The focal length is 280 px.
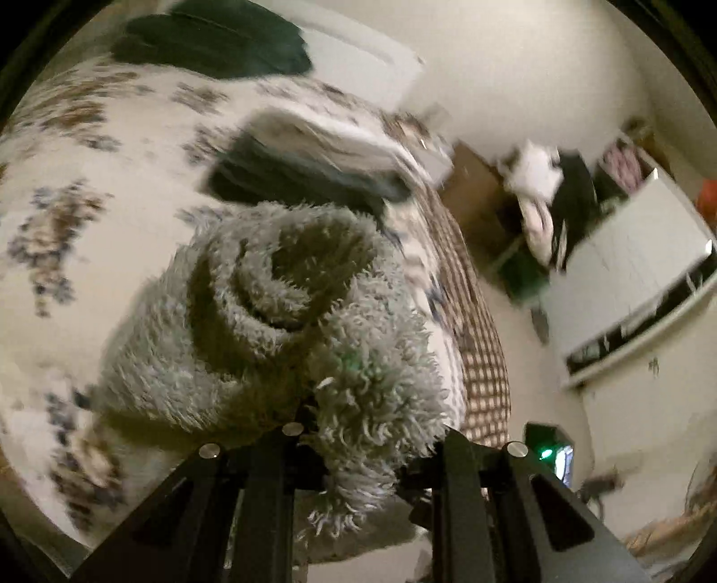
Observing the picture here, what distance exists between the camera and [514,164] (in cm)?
155.6

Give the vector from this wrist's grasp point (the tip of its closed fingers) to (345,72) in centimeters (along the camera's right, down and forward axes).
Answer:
(-9.0, -147.5, 112.9)

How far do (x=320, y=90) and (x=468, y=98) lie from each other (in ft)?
3.71

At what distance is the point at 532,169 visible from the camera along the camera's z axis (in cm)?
143.1

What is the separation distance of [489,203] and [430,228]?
1.47 metres

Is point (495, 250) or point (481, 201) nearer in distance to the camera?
point (481, 201)

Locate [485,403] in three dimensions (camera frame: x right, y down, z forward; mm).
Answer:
(276, 221, 530)

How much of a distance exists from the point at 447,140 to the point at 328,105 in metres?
1.20

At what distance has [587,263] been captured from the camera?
192.9 centimetres

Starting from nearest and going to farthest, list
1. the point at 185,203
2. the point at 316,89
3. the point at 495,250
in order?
1. the point at 185,203
2. the point at 316,89
3. the point at 495,250

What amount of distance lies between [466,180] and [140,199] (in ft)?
6.27

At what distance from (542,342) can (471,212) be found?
1.37 metres

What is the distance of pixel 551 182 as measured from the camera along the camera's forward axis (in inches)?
54.50

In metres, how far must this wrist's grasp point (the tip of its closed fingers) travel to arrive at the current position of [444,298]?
0.53

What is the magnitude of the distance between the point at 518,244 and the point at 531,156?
2.164ft

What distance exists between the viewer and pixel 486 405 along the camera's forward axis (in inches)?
20.72

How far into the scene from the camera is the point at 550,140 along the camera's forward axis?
170.8 centimetres

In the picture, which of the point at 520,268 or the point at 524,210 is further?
the point at 520,268

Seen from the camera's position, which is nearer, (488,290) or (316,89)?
(316,89)

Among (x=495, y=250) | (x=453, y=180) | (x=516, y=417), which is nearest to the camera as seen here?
(x=516, y=417)

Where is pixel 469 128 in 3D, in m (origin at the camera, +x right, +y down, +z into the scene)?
(0.869, -1.378, 1.722)

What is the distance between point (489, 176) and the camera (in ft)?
5.41

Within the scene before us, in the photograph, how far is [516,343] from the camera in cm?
183.0

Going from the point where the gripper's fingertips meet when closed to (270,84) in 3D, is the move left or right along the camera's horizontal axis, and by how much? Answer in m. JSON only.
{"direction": "left", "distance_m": 0.398}

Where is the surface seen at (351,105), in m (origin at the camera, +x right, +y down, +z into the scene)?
(-0.048, -1.100, 1.238)

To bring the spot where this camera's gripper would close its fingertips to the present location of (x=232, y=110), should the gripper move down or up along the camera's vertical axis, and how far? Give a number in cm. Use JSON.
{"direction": "up", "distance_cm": 62.6}

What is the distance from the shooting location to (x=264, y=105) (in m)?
0.74
